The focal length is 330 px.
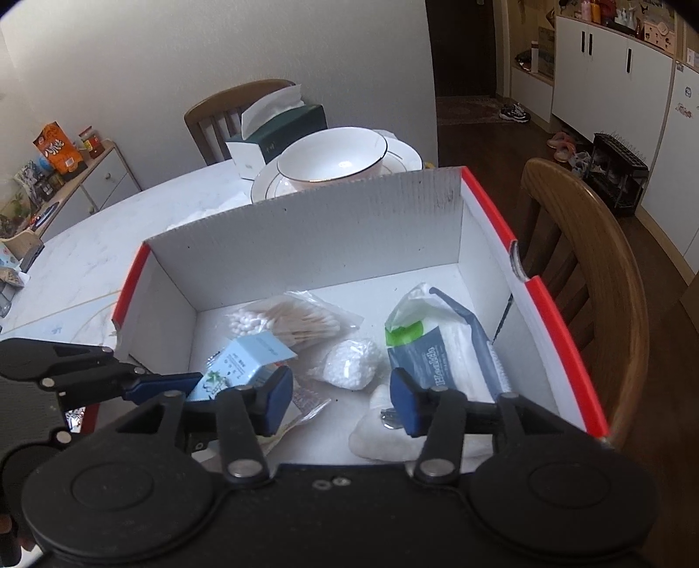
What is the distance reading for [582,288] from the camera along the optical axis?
1.054ft

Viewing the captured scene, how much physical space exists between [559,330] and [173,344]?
29.4 centimetres

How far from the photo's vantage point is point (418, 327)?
20.5cm

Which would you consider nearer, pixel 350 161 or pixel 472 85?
pixel 350 161

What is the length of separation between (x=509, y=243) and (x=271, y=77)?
112.7 centimetres

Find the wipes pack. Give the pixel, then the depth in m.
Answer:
(445, 350), 0.185 m

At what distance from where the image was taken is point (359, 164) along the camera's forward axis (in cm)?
32.9

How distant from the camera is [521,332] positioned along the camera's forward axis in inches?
6.70

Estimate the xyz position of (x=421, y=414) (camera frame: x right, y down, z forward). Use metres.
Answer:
(0.024, 0.036, 0.094)

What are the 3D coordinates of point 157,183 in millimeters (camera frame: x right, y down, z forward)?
(-808, -504, 1194)

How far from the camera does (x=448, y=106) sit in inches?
88.85

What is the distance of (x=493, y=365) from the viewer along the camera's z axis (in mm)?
153

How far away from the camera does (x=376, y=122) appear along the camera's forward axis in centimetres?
112.2

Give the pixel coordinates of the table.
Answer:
[96, 244]

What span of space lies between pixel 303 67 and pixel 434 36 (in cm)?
186.0

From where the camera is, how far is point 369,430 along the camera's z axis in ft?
0.655

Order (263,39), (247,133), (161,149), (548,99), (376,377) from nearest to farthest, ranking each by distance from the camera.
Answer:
(376,377) < (247,133) < (263,39) < (161,149) < (548,99)

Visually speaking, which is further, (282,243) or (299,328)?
(282,243)

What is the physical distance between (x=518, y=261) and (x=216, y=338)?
267mm
